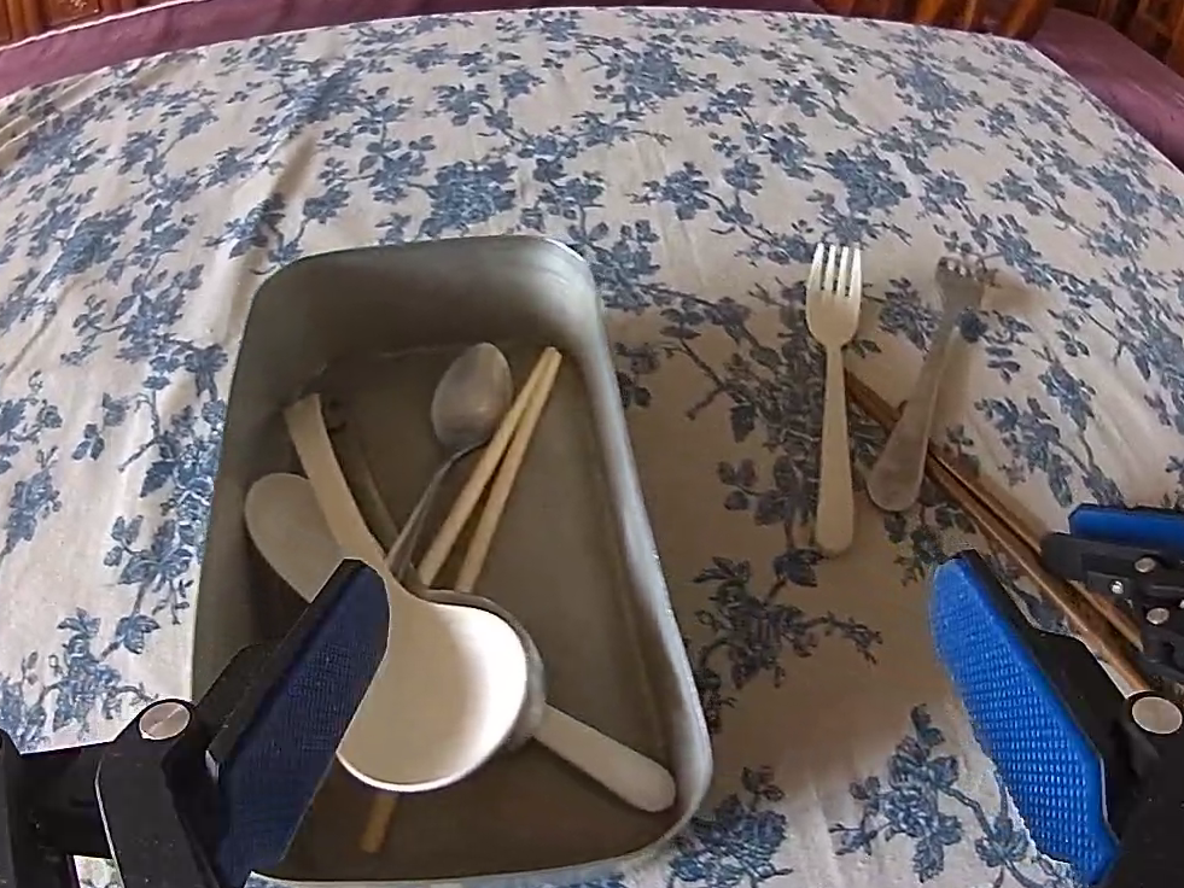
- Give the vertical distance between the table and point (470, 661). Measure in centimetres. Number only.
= 4
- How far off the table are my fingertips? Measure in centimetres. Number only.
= 10
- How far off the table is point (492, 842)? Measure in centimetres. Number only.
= 0
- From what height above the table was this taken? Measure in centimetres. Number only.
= 22
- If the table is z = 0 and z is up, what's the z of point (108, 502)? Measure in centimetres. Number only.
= 0
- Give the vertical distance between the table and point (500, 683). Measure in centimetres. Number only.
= 4
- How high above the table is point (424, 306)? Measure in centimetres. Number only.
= 3
